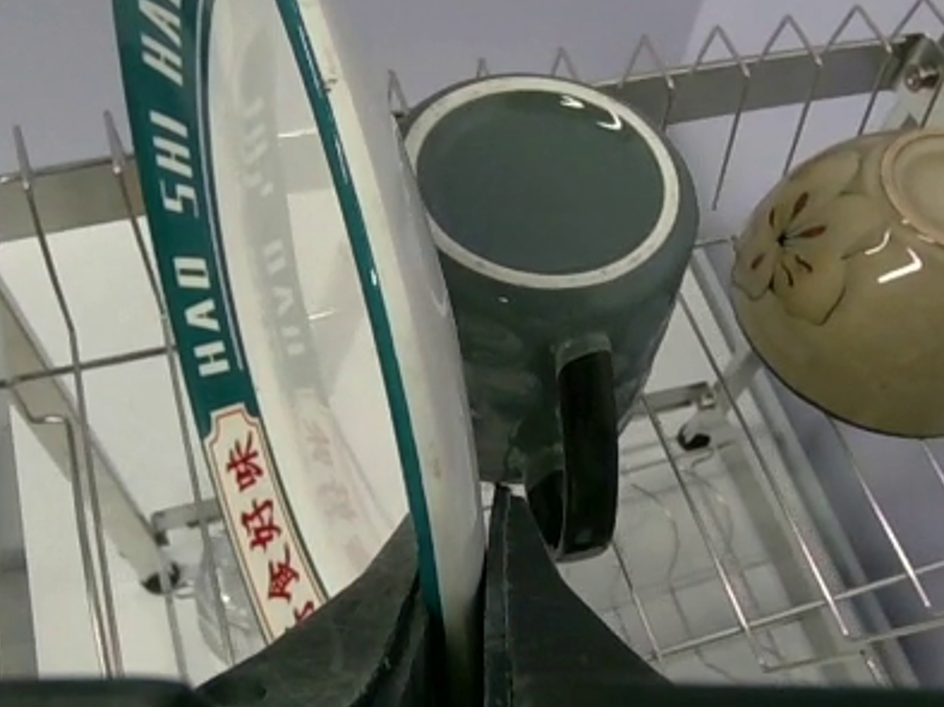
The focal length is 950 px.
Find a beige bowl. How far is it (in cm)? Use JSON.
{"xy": [899, 283], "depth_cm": 28.4}
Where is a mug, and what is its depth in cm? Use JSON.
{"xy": [564, 212], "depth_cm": 23.1}
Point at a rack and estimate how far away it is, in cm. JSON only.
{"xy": [791, 547], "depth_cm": 62.7}
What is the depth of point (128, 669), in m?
0.573
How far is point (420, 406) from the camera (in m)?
0.105
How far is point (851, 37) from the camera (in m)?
0.598
